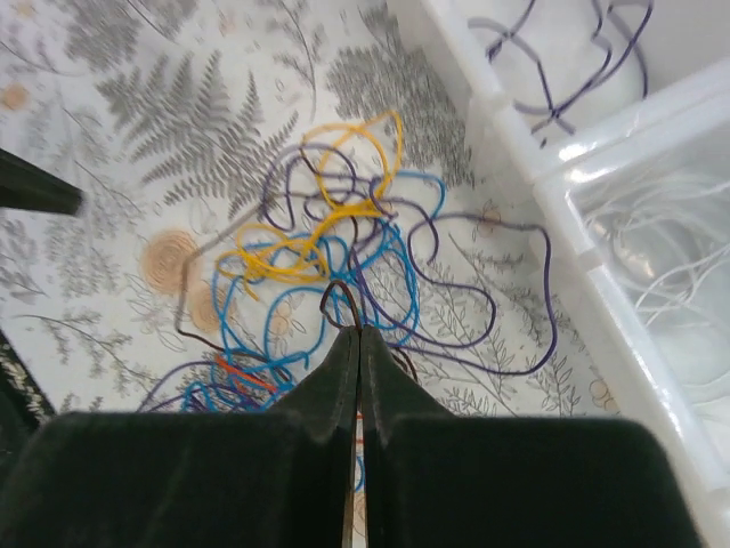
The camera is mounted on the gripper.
In this photo, of the spot at <64, 185> and the spot at <605, 103>, the more distant one is the spot at <605, 103>.
The distance from the camera to the spot at <710, 305> exceeds that to the spot at <577, 207> by 5 centimetres.
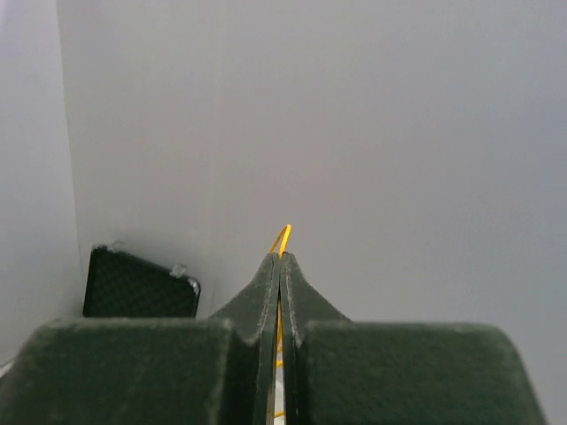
In this photo, of the spot at <138, 81> and the spot at <514, 230>, the more distant one is the spot at <138, 81>.
The distance from the camera to the spot at <188, 202> exceeds that to the spot at <407, 176> by 18 centimetres.
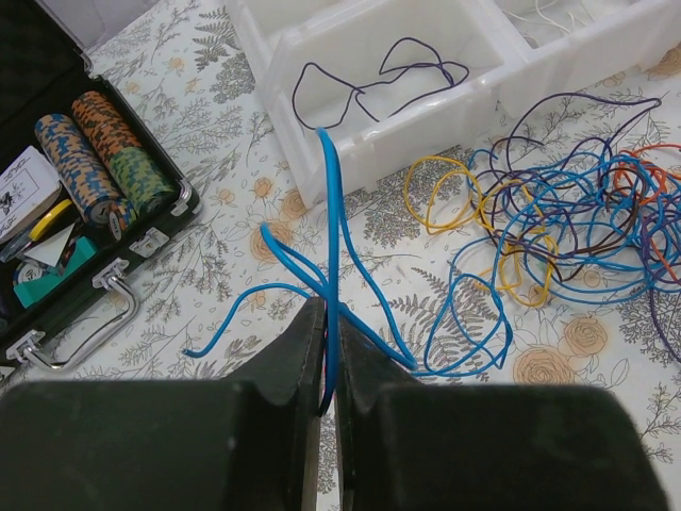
In this photo, of the spot at <462, 69> and the spot at <361, 146>, the more distant one is the spot at <462, 69>.
